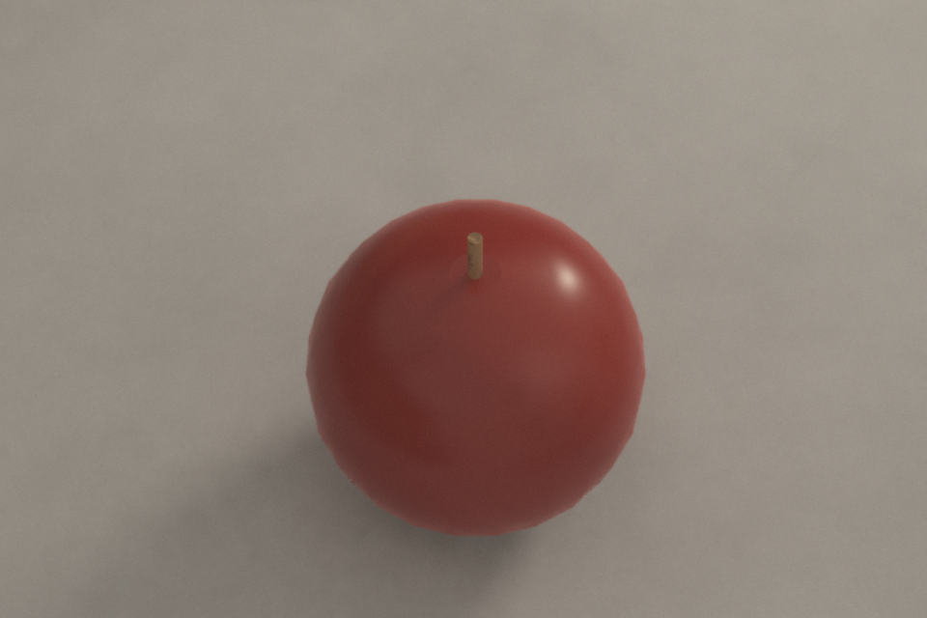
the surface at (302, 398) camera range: 308 millimetres
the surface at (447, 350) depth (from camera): 246 millimetres
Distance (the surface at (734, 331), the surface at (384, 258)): 95 millimetres
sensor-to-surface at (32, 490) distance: 295 millimetres
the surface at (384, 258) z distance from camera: 259 millimetres
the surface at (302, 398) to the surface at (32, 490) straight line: 59 millimetres
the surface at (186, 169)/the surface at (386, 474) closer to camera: the surface at (386, 474)
